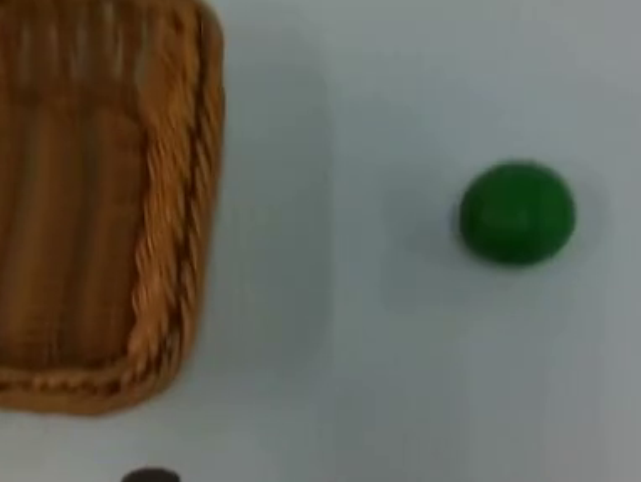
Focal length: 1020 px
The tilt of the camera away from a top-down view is 28°.
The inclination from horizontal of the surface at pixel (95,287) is 3°.
